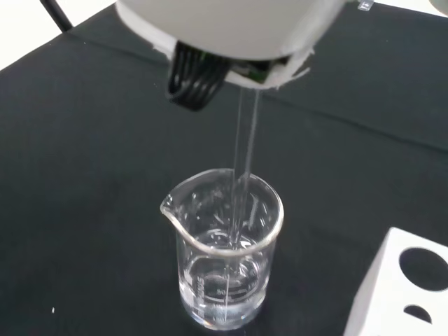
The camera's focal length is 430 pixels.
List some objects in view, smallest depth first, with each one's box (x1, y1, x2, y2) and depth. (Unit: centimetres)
- white holder with holes: [344, 227, 448, 336]; 23.1 cm
- clear glass beaker: [160, 169, 284, 330]; 26.2 cm

